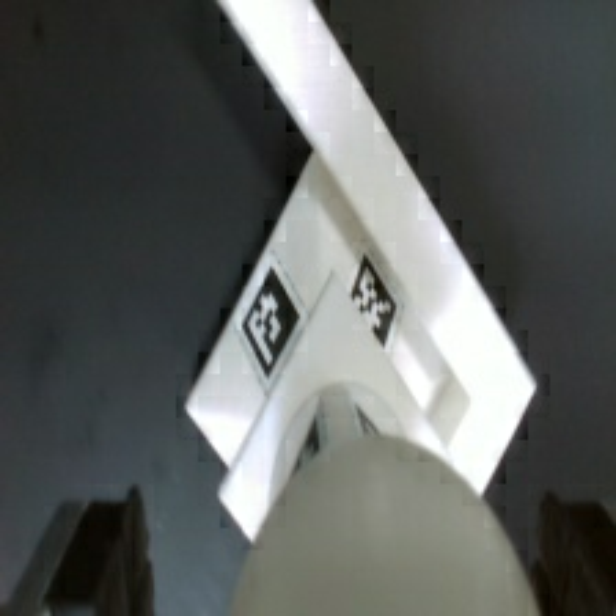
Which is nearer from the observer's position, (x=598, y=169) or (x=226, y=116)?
(x=226, y=116)

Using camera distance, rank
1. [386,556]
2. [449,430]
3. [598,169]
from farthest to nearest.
[598,169], [449,430], [386,556]

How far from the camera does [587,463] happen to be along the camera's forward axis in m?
0.222

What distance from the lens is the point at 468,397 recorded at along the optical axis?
0.181 m

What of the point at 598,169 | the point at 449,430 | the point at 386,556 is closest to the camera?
the point at 386,556

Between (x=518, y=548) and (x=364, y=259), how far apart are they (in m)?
0.123

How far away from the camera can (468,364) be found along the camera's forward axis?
178mm

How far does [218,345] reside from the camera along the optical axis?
7.44 inches

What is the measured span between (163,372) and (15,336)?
63 mm

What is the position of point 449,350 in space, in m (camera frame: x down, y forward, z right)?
(0.011, 0.177, 0.056)

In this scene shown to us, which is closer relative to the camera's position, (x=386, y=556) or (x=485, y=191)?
(x=386, y=556)

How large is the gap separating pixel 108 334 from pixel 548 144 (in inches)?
8.09

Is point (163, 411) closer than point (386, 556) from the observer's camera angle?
No

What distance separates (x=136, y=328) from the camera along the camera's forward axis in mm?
193

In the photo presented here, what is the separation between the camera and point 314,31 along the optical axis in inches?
6.08

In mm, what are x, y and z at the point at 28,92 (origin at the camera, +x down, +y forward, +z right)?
(-49, 178, -116)

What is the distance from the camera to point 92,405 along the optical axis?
19.5 cm

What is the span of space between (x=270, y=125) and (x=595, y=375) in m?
0.174

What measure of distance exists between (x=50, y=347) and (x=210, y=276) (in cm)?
7.1

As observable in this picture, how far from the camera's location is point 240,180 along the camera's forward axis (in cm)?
19.0

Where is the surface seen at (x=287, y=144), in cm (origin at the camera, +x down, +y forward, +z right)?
(-3.9, 19.0, -1.1)

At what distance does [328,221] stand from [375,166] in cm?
2.6

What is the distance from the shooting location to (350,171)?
0.163 metres
